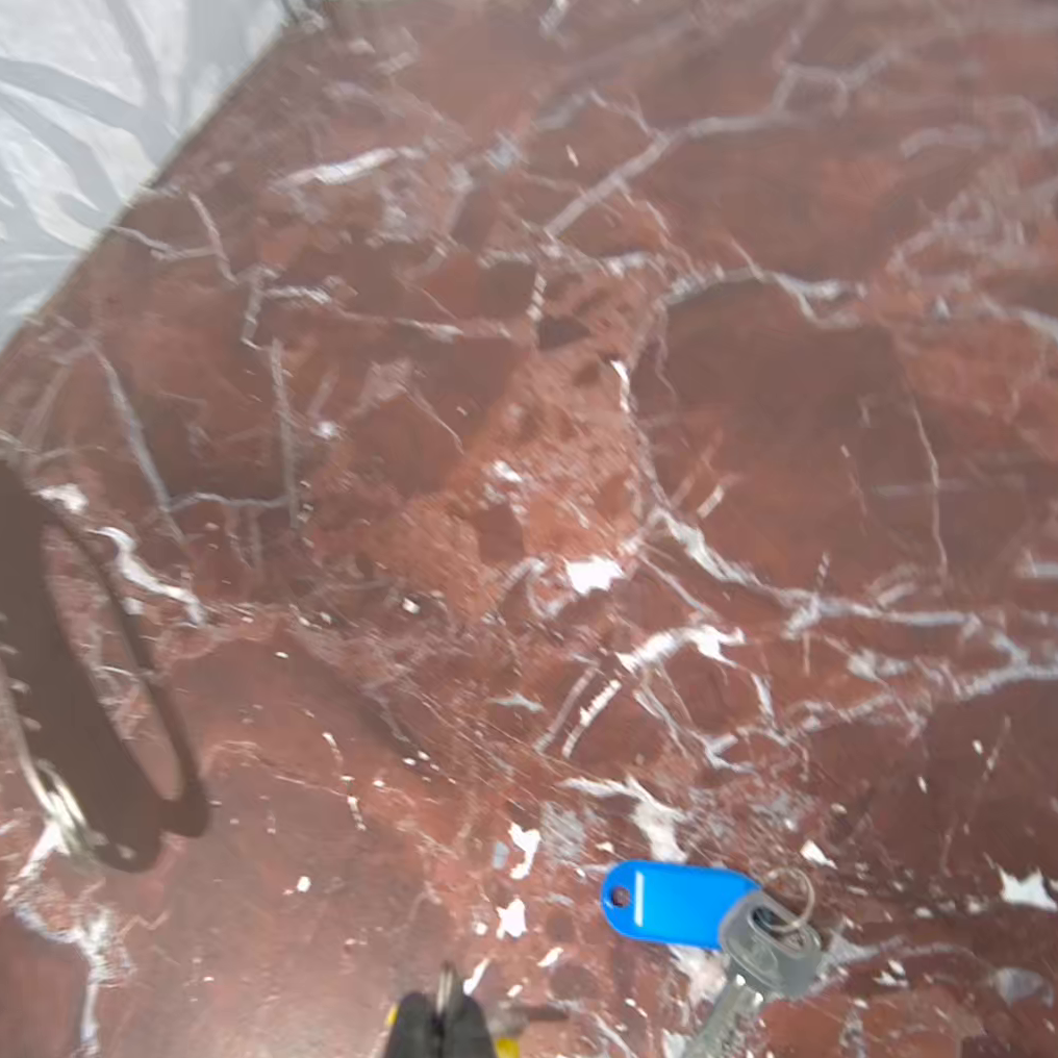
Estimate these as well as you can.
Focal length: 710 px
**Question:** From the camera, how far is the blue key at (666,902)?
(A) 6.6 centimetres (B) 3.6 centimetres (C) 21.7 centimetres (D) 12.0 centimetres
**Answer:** (C) 21.7 centimetres

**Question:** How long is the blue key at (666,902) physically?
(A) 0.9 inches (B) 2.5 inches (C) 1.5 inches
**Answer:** (C) 1.5 inches

